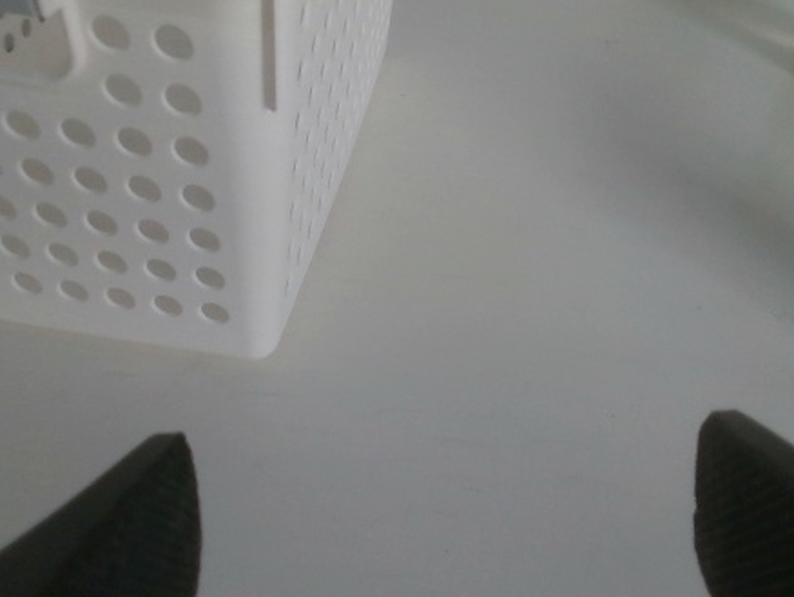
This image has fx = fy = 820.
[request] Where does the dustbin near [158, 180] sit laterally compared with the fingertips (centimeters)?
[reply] Around 7.9 cm to the left.
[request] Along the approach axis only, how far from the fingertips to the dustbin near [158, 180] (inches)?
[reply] About 4.8 in, forward only.
